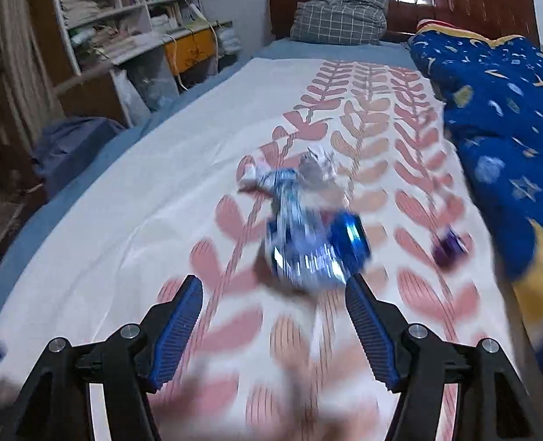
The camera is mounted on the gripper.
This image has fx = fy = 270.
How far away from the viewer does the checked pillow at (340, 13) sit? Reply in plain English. Relative to the camera, the checked pillow at (340, 13) sits at a depth of 95.5 centimeters.
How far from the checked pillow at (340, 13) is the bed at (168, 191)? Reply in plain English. The distance from the bed at (168, 191) to the checked pillow at (340, 13) is 117.1 centimeters.
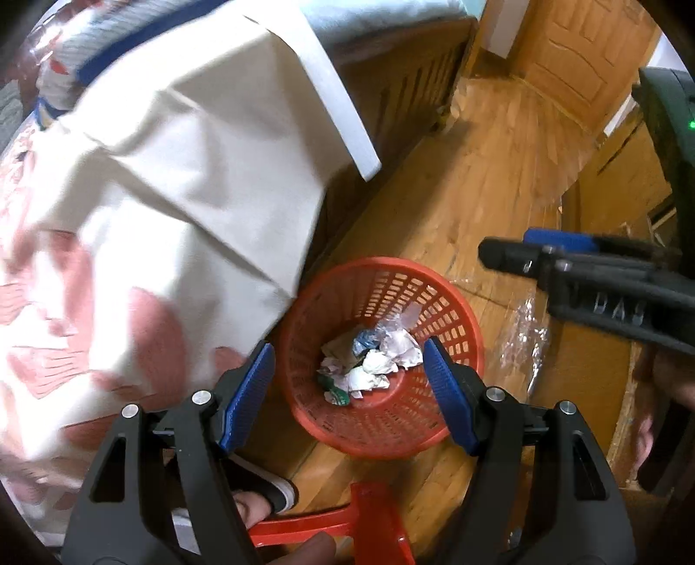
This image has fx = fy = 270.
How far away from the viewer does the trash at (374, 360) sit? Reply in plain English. Relative to the camera, the trash at (374, 360) sits at a depth of 48.2 centimeters.
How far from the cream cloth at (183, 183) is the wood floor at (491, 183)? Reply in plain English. The distance from the wood floor at (491, 183) to the cream cloth at (183, 183) is 87.3 centimeters.
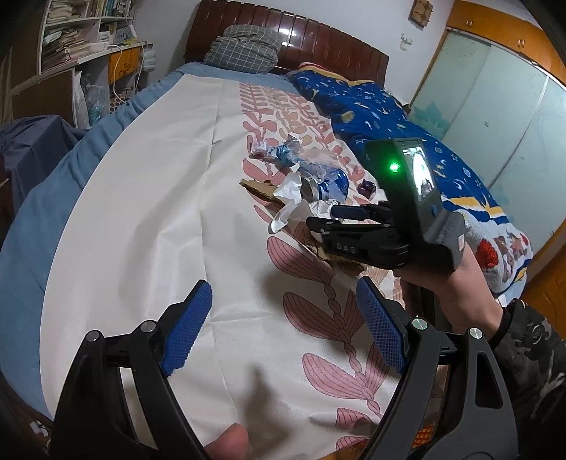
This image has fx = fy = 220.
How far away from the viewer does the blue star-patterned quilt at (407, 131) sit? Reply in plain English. Relative to the camera, the blue star-patterned quilt at (407, 131) sits at a depth of 87.4 centimeters.
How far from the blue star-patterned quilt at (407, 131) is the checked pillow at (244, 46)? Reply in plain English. The distance from the checked pillow at (244, 46) to the blue star-patterned quilt at (407, 131) is 107.7 centimeters.
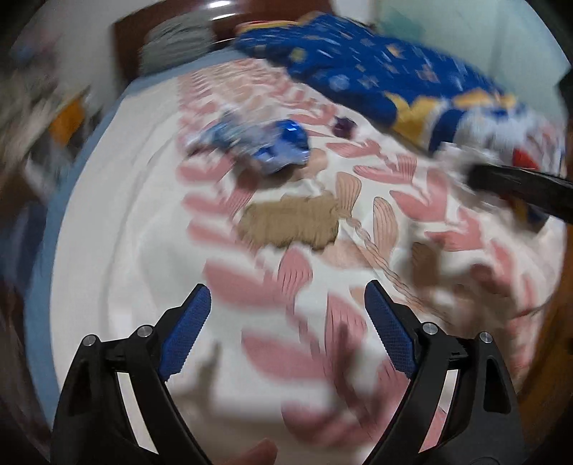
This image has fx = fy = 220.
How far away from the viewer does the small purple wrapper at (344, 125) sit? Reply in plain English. Relative to the camera, the small purple wrapper at (344, 125) sits at a depth of 35.4 centimeters.
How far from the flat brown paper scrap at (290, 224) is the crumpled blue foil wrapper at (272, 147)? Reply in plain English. The distance from the crumpled blue foil wrapper at (272, 147) to the flat brown paper scrap at (290, 224) is 10.3 centimeters.
